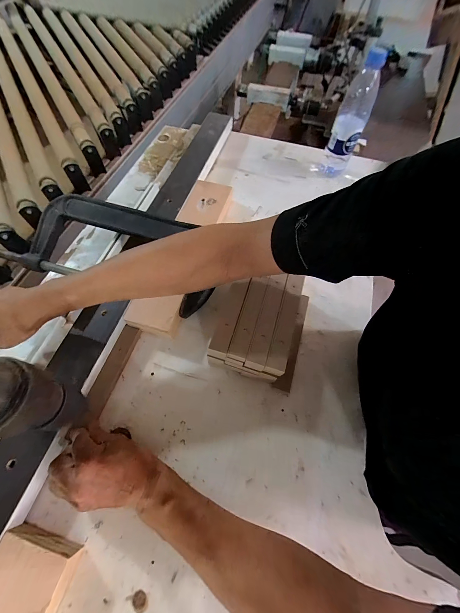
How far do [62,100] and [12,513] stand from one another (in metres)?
1.50

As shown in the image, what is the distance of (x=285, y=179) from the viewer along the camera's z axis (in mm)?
641

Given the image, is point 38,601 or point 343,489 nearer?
point 38,601

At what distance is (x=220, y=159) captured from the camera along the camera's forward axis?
663 mm

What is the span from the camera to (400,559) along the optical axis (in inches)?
12.01

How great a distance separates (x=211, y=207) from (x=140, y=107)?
104.5 cm

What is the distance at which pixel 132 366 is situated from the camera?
0.40 meters

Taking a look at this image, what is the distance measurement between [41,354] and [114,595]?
330mm

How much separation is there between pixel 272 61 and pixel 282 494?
2.29 meters

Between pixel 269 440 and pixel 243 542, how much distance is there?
0.418 feet

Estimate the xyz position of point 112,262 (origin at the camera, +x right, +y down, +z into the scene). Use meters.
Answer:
(-0.151, -0.056, 0.316)

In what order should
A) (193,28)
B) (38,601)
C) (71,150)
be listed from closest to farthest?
(38,601) → (71,150) → (193,28)

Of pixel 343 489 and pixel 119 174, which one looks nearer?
pixel 343 489

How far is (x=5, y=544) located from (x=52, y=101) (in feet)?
5.04

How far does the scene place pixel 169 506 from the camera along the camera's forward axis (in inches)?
10.67

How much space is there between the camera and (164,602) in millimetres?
283

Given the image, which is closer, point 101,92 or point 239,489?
point 239,489

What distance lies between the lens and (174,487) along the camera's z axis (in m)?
0.28

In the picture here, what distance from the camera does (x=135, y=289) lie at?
1.052 feet

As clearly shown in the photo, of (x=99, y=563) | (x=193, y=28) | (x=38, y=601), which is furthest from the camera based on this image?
(x=193, y=28)

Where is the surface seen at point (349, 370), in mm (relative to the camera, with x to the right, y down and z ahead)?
(189, 102, 391)

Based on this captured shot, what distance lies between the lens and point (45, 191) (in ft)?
2.63

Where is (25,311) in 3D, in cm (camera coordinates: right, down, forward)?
(-25.5, 0.6, 30.8)
